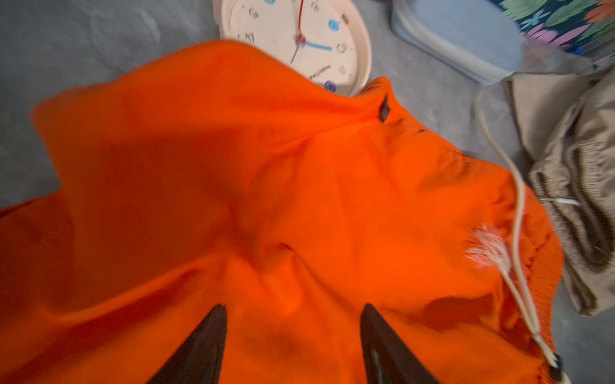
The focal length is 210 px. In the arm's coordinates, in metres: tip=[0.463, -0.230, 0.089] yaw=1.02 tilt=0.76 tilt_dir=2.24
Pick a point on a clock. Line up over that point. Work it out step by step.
Clock: at (300, 44)
Going straight down, the gripper lands at: (267, 292)
Offset right in the image ~ 0.018 m
Offset up in the image ~ 0.178 m
Image right, in the arm's axes = (cos(yaw), sin(yaw)) = (cos(1.02), sin(1.02)) = (0.523, 0.852)
Image up, in the arm's axes = (-sin(yaw), cos(yaw)) = (-0.852, 0.523)
Move = offset right * image right + offset up * image up = 0.018 * (0.523, 0.852) + 0.178 * (-0.852, 0.523) = (-0.142, 0.108) m
Goal = tip + move = (0.463, -0.230) + (-0.142, 0.108) = (0.321, -0.122) m
Distance to move = sqrt((-0.142)**2 + 0.108**2) = 0.178 m
Lined up already (within 0.02 m)? 0.178 >= 0.02, so no
